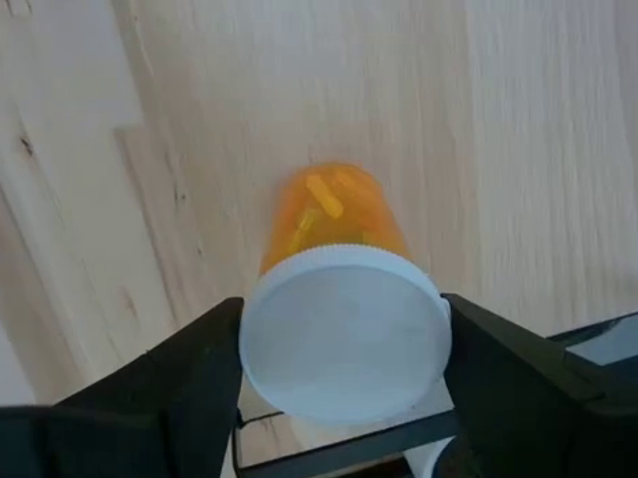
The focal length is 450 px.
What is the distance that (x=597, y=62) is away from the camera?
0.165 meters

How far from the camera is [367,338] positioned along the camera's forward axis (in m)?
0.090

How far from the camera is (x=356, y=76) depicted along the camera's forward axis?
0.148 metres

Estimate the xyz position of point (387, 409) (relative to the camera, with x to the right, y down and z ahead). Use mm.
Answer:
(15, 37, 97)

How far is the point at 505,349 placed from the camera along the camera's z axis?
0.078 metres

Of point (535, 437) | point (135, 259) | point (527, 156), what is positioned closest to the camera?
point (535, 437)

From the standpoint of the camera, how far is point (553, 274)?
0.191 metres

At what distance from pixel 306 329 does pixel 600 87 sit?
152 millimetres

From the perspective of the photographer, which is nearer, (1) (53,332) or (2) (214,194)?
(2) (214,194)

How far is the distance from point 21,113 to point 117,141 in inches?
2.21

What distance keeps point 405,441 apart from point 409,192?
0.091 m

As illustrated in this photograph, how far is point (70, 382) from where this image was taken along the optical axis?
0.316 meters

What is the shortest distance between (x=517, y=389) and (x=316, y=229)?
6.2 cm

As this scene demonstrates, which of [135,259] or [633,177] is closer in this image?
[633,177]

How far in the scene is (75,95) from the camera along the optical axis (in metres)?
0.260

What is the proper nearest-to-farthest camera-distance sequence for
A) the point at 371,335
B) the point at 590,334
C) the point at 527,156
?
the point at 371,335 → the point at 527,156 → the point at 590,334

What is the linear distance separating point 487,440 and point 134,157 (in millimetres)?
261

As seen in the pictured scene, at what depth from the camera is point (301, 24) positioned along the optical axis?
14.0cm

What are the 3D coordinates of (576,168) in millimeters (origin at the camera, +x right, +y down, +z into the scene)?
(99, -27, 177)

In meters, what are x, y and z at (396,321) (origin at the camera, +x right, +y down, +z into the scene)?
(0.015, 0.016, 0.089)

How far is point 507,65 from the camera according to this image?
158 mm

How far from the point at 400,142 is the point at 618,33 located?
88 mm

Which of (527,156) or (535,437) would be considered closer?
(535,437)
